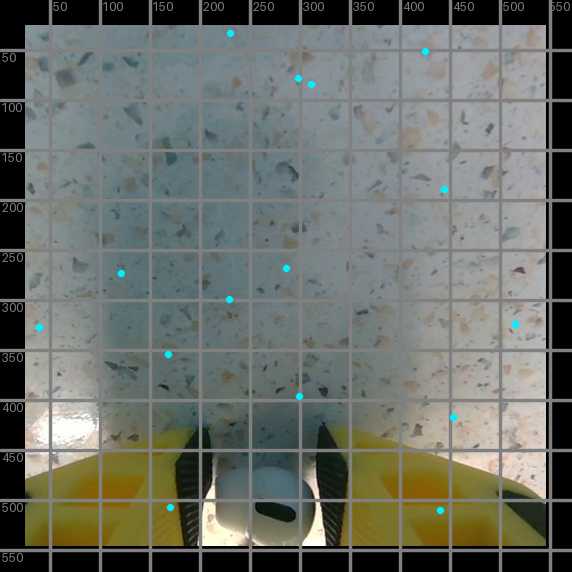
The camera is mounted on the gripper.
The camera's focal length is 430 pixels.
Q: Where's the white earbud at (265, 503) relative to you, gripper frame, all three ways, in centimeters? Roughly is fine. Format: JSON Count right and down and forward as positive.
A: {"right_cm": 0, "down_cm": 0, "forward_cm": -1}
